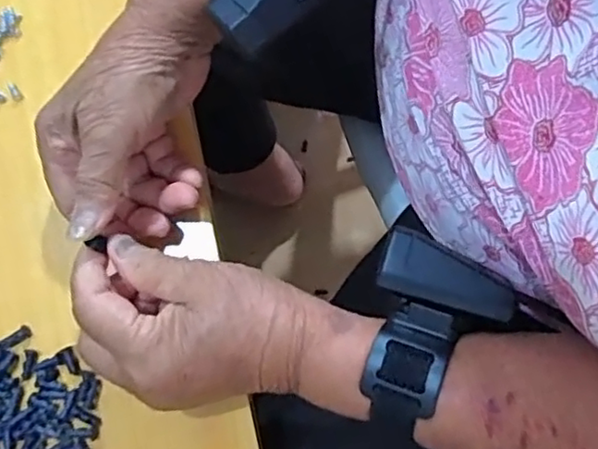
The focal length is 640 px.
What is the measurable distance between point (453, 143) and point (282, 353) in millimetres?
133

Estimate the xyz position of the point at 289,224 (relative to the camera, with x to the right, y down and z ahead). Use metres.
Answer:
(-0.010, -0.003, 0.871)

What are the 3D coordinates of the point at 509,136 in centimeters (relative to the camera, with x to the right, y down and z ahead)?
(8.8, -3.7, 25.8)

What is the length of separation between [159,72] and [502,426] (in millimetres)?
232

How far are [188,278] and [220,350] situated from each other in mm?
40

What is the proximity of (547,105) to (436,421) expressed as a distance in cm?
15.1

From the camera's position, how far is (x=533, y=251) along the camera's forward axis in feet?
0.912

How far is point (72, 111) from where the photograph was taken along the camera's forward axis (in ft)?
1.069

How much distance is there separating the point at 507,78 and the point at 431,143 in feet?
0.261

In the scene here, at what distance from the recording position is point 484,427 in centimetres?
28.6

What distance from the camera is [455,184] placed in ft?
1.082

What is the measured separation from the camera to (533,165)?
0.828 feet

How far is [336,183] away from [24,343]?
0.556 meters

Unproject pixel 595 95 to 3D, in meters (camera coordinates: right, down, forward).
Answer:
(0.105, -0.046, 0.217)

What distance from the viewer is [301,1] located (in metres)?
0.296

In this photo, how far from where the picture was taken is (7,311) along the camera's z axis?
387 mm

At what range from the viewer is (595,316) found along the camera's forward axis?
0.240 m

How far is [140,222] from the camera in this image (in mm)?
365
